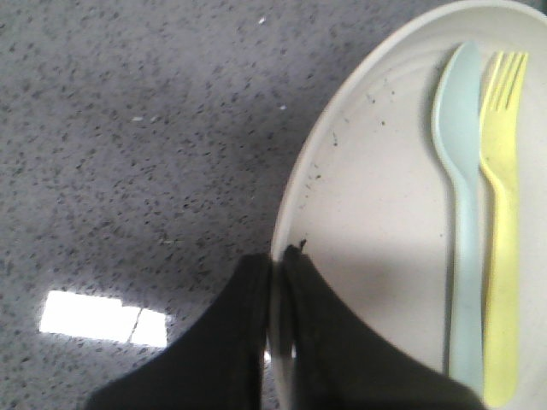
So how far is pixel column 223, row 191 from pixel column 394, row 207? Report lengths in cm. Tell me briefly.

Just about 9.5cm.

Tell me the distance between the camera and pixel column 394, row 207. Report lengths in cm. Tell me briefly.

About 17.2cm.

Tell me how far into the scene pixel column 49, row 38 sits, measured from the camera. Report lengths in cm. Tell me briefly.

Approximately 22.2cm.

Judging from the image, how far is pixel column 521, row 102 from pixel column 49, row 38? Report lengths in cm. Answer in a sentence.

It's about 23.7cm.

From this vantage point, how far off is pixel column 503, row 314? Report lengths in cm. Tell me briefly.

Somewhere near 19.4cm.

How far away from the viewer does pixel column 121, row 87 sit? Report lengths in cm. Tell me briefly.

22.5cm or so.

